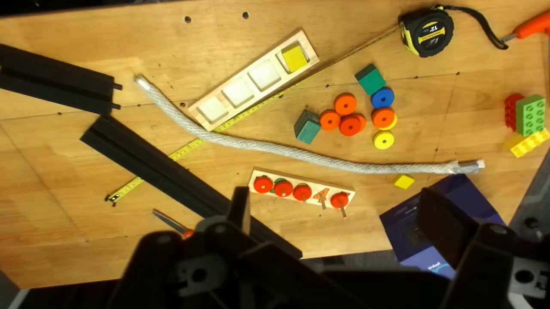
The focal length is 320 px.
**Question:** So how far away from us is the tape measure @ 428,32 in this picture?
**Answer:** 43.2 centimeters.

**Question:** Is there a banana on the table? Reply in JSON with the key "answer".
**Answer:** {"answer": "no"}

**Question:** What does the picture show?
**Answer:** A wooden table seen from above, with colourful blocks and discs, wooden toy boards, a tape measure, a grey rope-like cord and black strips, and dark gripper parts at the bottom edge.

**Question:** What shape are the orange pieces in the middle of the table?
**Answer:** They are round discs.

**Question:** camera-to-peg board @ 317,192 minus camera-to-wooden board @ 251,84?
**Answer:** 15.0 centimeters.

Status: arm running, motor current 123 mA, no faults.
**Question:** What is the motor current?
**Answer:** 123 mA

